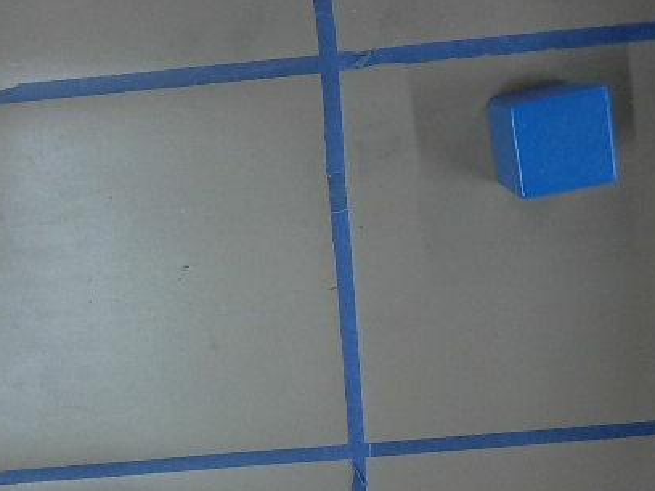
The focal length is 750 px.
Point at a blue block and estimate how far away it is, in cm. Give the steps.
Location: (551, 130)
Edges: (493, 151), (613, 128)
Span in the image = √((613 − 493)² + (151 − 128)²) = 122 px
Physical span ≈ 6.2 cm
Distance from the camera = focal length × physical span ÷ span in the image = 750 × 6.2 ÷ 122 = 38.1 cm
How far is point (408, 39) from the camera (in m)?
0.412
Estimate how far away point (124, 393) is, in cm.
46.7
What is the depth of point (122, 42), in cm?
41.5
